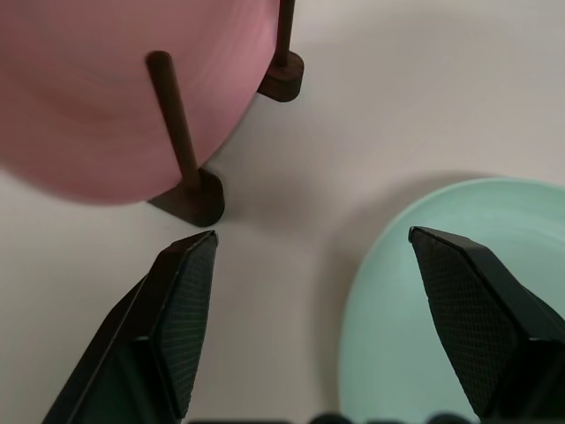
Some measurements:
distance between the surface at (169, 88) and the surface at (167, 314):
77 mm
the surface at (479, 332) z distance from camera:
70 mm
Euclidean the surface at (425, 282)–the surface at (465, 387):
29 mm
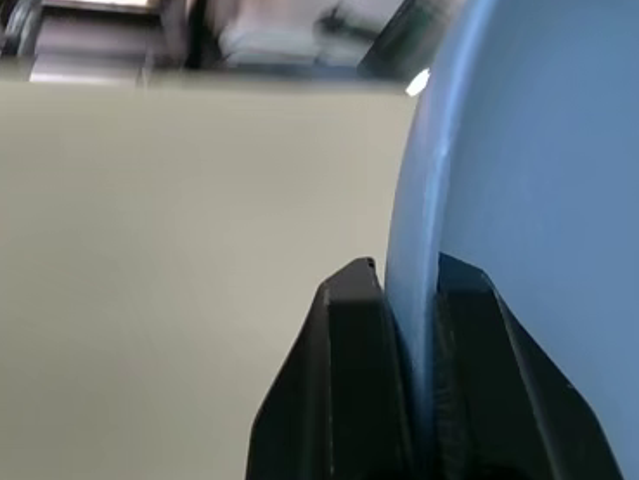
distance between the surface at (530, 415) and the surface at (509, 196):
61 mm
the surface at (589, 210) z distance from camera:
131 mm
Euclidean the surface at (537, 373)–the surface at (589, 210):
72 mm
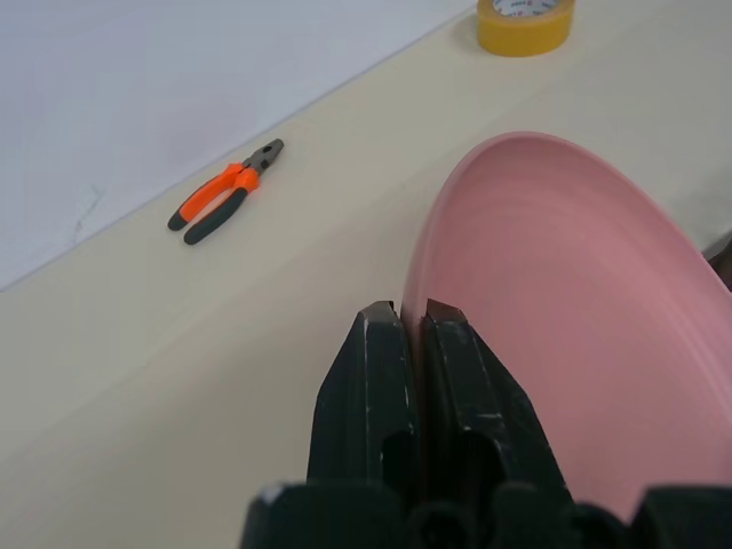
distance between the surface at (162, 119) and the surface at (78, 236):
154 mm
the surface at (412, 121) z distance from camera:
471 mm
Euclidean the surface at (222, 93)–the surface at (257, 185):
108 mm
